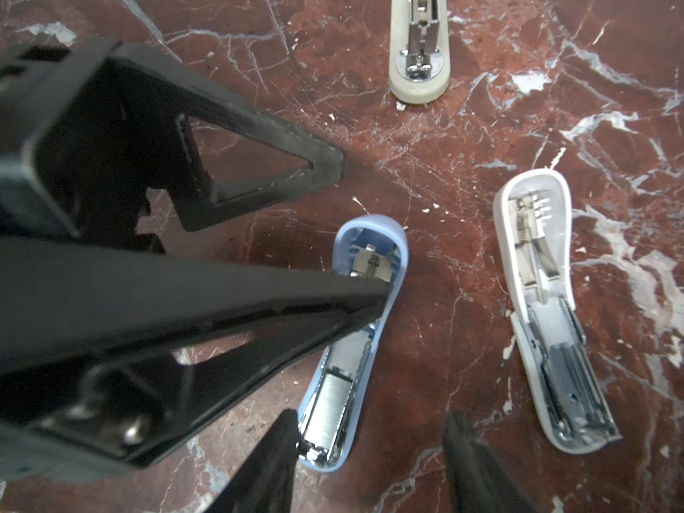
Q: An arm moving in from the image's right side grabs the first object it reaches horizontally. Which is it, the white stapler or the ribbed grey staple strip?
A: The white stapler.
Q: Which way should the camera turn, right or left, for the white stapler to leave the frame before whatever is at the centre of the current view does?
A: Left.
